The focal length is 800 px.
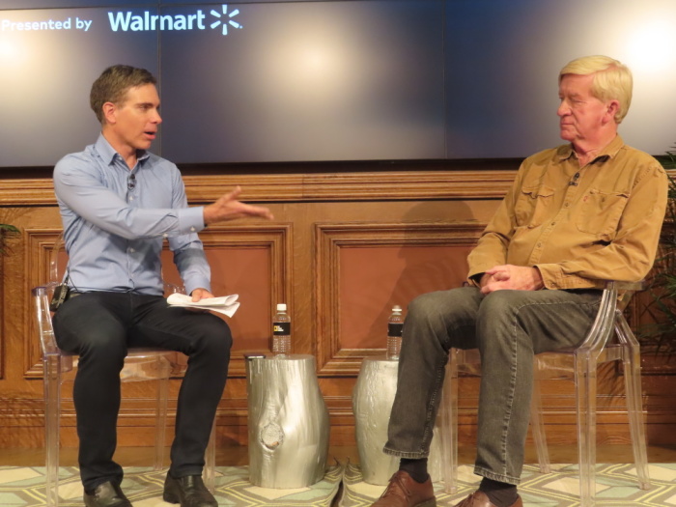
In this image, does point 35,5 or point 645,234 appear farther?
point 35,5

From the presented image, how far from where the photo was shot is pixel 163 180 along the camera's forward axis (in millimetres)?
2770

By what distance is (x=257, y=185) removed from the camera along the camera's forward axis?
332 cm

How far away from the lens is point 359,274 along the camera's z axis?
3.33 metres

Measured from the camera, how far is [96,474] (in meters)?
2.30

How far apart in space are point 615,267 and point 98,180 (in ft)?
5.37

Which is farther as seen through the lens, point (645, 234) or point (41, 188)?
point (41, 188)

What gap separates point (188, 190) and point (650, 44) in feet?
6.88

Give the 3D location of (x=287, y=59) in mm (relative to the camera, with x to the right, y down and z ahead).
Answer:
(-226, -866, 3561)

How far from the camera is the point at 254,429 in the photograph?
2.71m

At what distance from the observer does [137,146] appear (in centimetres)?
269

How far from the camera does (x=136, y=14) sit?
140 inches

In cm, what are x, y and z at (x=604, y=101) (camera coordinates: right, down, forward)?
(85, -49, 255)

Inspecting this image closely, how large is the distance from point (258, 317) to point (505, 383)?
1429 mm

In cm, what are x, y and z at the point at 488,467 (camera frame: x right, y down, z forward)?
(39, 56, 208)

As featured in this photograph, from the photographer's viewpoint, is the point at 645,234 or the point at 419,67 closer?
the point at 645,234

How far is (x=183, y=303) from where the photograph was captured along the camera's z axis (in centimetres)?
244

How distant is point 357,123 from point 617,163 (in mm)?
1307

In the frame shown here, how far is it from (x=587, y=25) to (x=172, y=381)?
7.77ft

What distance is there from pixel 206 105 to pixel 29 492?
5.82 ft

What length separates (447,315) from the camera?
2400 millimetres
